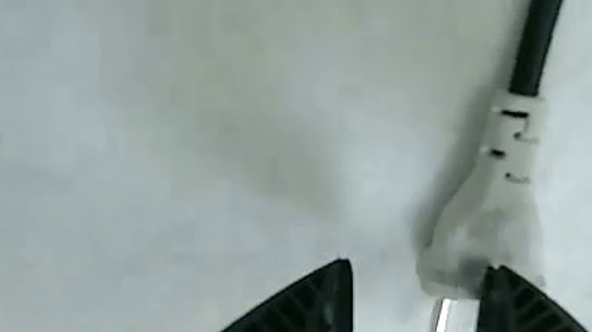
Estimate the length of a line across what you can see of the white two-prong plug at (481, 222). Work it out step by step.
Real size ≈ 2.0 cm
Endpoints: (437, 223), (539, 221)
Size in pixels = √((539 - 437)² + (223 - 221)²) = 102 px
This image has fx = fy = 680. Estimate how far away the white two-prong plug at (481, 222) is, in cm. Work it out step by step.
Distance = focal length × real size / size in pixels = 680 × 2.0 / 102 = 13.3 cm
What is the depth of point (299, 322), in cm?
11.3
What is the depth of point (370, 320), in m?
0.14
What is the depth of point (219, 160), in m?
0.13
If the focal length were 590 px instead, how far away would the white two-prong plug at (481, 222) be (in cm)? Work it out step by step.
Distance = focal length × real size / size in pixels = 590 × 2.0 / 102 = 11.6 cm
